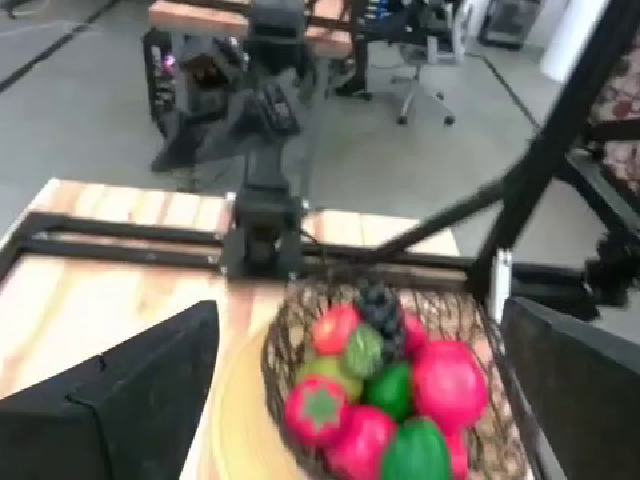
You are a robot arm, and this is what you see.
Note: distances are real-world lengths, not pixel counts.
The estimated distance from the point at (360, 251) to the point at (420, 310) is 14.1 centimetres.
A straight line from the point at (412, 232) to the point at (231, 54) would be 36.3 centimetres long.
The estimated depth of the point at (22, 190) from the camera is 204.5 centimetres.
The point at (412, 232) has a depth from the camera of 65.3 centimetres.
